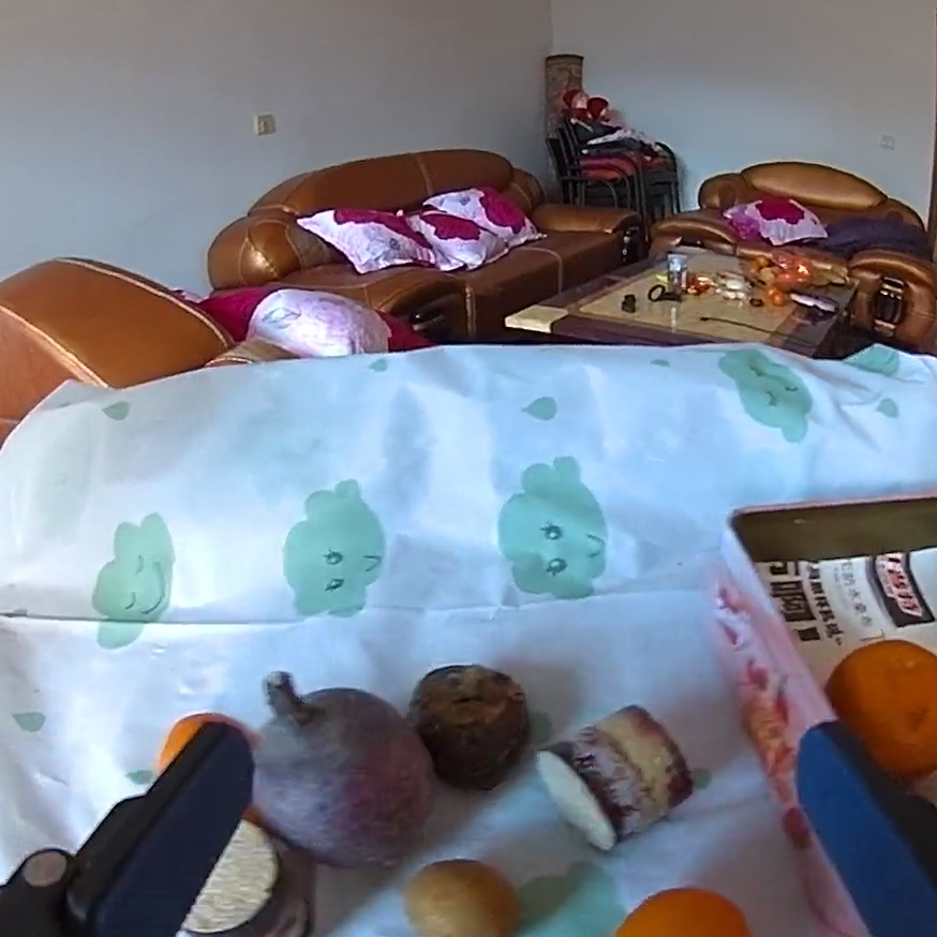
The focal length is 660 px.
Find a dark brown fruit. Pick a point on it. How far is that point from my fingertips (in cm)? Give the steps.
Where the fingertips would meet: pixel (520, 711), depth ≈ 13.1 cm
Dark brown fruit: pixel (465, 709), depth ≈ 18.8 cm
Forward = object depth − fingertip depth = 18.8 − 13.1 = 5.7 cm
Right of the fingertips ≈ -1.6 cm
Down from the fingertips ≈ 1.5 cm
Straight-line distance = √(forward² + right² + down²) = √(5.7² + (-1.6)² + 1.5²) = 6.1 cm
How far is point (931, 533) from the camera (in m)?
0.25
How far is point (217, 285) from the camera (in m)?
2.25
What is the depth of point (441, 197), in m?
2.75
